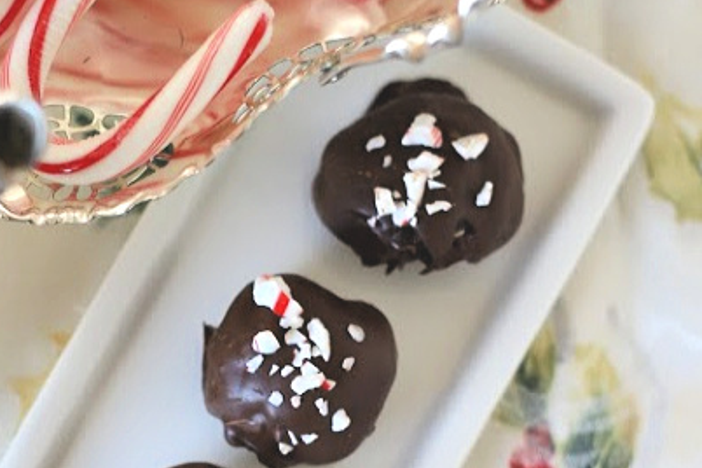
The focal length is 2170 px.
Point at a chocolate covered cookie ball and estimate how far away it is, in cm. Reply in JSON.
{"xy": [421, 178], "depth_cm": 45.6}
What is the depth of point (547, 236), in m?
0.480
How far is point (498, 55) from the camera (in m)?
0.484
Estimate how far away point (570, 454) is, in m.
0.491
